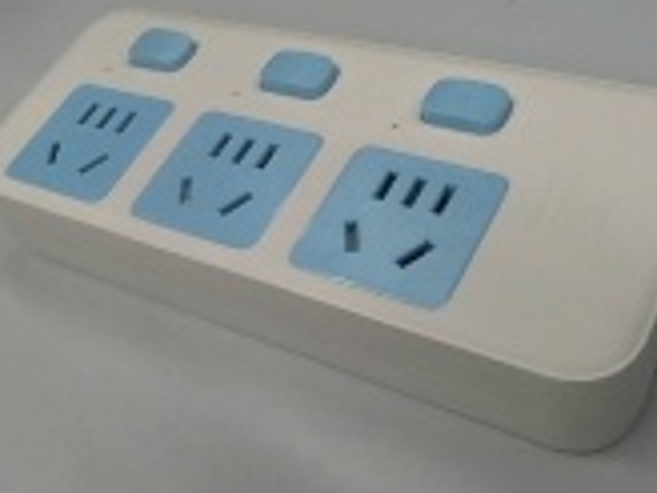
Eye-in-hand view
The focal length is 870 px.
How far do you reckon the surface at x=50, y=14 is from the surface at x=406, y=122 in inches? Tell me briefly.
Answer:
About 6.9 inches, straight-line.
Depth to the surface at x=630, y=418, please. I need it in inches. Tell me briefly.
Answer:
6.5 inches.
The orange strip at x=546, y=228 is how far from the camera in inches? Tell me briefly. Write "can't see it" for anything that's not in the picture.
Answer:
can't see it
